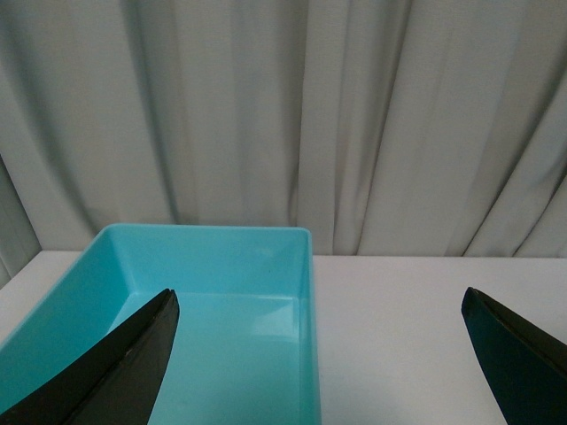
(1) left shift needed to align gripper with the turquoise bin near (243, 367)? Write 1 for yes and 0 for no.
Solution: 1
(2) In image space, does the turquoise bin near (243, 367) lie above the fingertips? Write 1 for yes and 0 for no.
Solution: 0
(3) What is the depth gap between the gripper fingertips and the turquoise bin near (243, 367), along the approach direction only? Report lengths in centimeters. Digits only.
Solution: 16.6
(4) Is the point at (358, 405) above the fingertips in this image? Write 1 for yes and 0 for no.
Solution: 0
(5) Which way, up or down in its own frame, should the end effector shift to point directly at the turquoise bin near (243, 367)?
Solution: down
